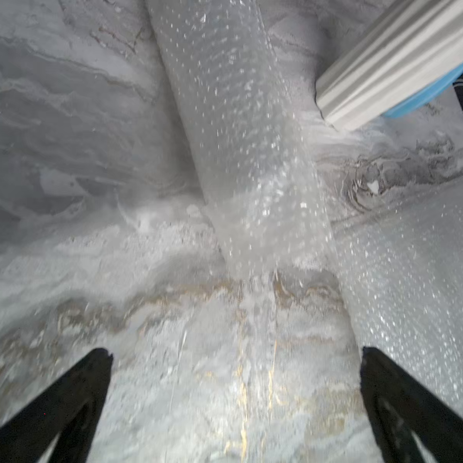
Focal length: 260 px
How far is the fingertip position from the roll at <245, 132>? I'd put it at 5.7 inches.
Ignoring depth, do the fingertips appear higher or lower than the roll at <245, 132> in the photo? In the photo, the fingertips appear lower than the roll at <245, 132>.
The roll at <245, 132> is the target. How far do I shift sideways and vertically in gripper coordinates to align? Aligning the claw with the roll at <245, 132> in the gripper frame takes 0.2 inches right and 2.2 inches up.
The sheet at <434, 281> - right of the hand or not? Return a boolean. True
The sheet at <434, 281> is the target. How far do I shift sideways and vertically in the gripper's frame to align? The gripper should go 10.8 inches right and 5.7 inches down.
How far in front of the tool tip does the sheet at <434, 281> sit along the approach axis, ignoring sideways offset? Around 8.8 inches to go.
